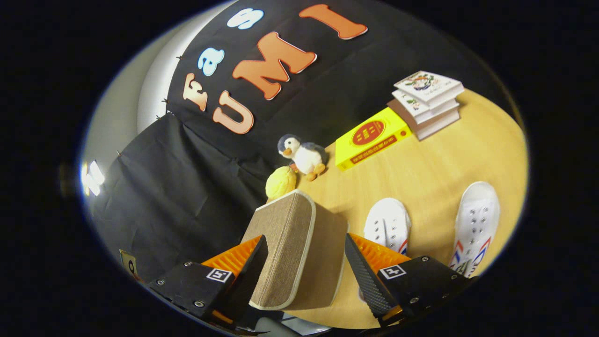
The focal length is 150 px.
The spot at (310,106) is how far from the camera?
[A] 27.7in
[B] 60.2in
A
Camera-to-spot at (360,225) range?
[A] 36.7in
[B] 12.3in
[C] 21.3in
B
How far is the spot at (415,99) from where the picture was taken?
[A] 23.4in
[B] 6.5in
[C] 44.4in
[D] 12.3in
D
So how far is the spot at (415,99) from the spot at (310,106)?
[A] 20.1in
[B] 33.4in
A
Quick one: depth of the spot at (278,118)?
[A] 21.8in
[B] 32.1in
B
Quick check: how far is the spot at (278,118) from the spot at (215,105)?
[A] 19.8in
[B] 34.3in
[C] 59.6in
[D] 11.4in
A
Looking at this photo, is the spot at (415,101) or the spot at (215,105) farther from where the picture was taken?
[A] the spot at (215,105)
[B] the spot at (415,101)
A
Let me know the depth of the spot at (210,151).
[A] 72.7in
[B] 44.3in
B
